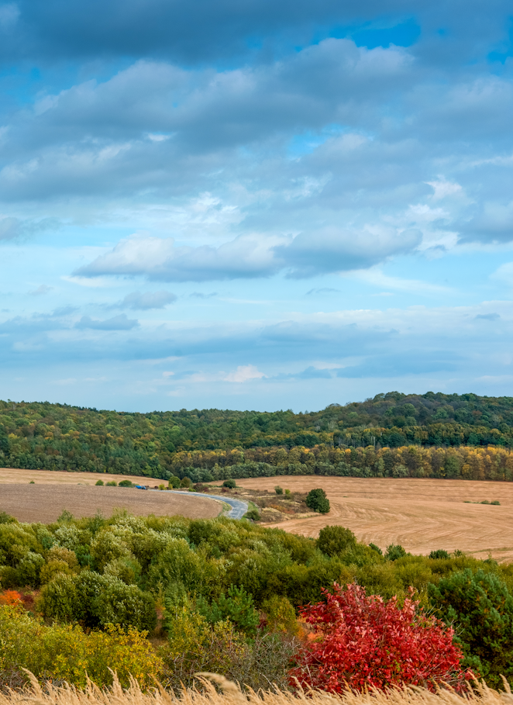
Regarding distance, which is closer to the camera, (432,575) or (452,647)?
(452,647)

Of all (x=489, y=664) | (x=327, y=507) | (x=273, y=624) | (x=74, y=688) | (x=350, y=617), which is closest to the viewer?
(x=74, y=688)

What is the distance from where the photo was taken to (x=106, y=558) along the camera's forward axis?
35.8 metres

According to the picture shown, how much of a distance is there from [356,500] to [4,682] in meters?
53.5

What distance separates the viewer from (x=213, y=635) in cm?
1873

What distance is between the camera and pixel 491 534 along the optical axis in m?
52.7

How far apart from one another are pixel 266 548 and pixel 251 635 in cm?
1360

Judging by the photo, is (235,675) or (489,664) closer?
(235,675)

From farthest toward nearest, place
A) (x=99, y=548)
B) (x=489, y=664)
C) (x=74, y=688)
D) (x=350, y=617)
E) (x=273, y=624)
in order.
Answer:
(x=99, y=548) → (x=273, y=624) → (x=489, y=664) → (x=350, y=617) → (x=74, y=688)

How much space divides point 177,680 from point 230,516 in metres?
34.7

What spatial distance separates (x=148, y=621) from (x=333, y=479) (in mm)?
49991

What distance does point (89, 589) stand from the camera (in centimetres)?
2975

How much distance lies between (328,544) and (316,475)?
37513 millimetres

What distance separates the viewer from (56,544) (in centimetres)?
3847

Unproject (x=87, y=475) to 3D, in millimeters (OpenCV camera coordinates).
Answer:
(-19973, 14628, 76001)

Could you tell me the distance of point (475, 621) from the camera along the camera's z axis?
18.4 meters

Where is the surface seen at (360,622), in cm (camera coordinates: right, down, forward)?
(198, 515, 1224)

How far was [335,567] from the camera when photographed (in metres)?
30.0

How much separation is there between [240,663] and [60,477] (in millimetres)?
61992

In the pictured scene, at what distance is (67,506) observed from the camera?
53481mm

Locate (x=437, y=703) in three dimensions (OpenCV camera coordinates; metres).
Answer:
(1.44, 2.80, 5.09)

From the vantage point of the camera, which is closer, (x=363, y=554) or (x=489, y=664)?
(x=489, y=664)

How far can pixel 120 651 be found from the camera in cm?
1632
